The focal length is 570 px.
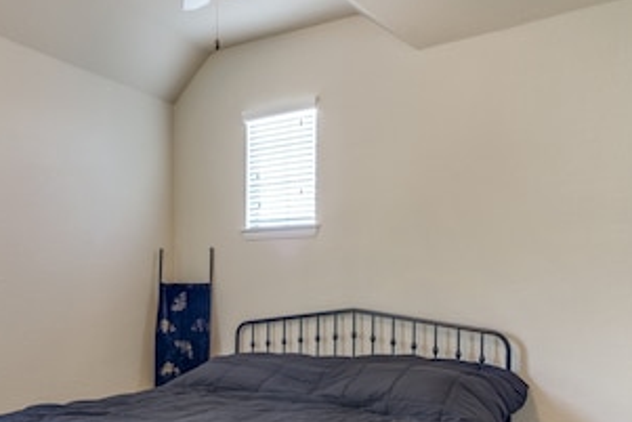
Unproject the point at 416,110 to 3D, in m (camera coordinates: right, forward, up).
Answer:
(0.62, 3.75, 0.60)

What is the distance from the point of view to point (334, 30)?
4.10 m

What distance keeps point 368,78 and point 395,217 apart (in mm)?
944

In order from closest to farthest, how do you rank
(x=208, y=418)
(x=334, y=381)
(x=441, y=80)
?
1. (x=208, y=418)
2. (x=334, y=381)
3. (x=441, y=80)

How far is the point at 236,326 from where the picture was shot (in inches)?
165

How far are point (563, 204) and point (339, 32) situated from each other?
6.15 ft

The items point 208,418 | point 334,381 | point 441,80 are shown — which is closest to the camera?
point 208,418

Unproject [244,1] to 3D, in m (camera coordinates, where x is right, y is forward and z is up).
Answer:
(-0.46, 3.79, 1.29)

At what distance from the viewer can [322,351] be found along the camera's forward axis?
3810mm

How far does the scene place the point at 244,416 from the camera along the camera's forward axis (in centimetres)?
260

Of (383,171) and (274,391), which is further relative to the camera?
(383,171)

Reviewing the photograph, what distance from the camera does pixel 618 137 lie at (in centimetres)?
318

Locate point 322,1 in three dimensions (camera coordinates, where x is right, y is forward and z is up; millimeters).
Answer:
(26, 3821, 1287)

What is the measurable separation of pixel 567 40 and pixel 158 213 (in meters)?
3.03

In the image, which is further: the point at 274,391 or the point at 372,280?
the point at 372,280

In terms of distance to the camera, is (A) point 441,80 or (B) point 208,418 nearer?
(B) point 208,418

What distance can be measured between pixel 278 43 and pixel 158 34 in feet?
2.78

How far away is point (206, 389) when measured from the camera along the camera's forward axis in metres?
3.24

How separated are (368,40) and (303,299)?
69.7 inches

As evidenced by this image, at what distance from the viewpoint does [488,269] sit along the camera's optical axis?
3386mm

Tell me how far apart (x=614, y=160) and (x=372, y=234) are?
4.64ft

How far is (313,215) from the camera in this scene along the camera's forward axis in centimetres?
401

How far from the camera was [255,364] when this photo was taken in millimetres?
3362
